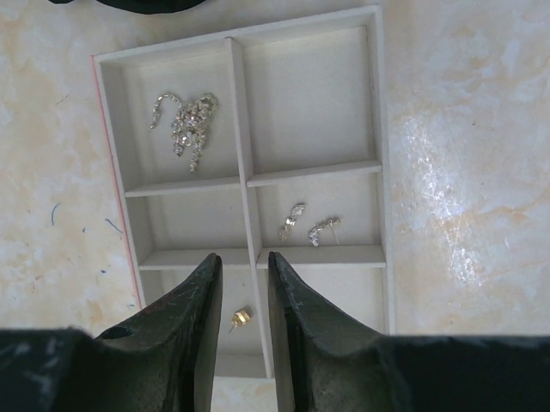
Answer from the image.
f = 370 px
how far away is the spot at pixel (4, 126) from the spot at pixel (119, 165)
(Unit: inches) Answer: 4.6in
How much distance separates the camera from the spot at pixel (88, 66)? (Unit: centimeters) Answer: 24.6cm
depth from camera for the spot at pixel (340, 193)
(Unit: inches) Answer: 9.3in
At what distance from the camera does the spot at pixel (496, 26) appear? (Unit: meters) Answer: 0.206m
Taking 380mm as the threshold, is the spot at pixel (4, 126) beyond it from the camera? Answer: no
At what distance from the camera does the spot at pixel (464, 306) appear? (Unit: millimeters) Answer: 243mm
